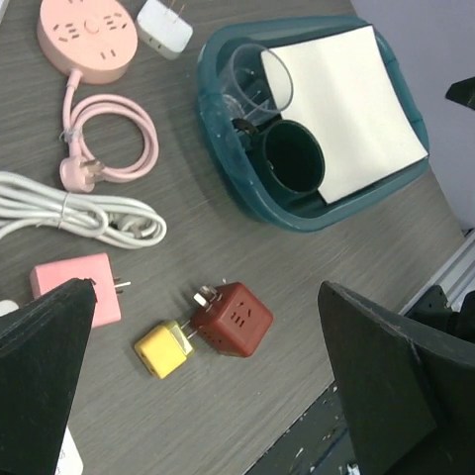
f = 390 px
- How far from the tips of my gripper is the pink cube @ column 102, row 272 (cm)? Just the number.
= 20.2
- How far to go forward till I'm level with the dark red cube socket @ column 234, row 320 (cm)? Just the number.
= 10.3
- Please say if the teal tray @ column 229, row 158 is on the left or right of the tool.
= right
- Is the dark red cube socket @ column 234, row 320 located on the left relative to the gripper in this image? (yes/no)
= no
- Where does the yellow plug @ column 161, row 348 sit, left or right, with respect to the gripper?
= left
- Looking down the gripper's axis, how far ahead of the tips is the yellow plug @ column 161, row 348 (cm)? Just the number.
= 7.7
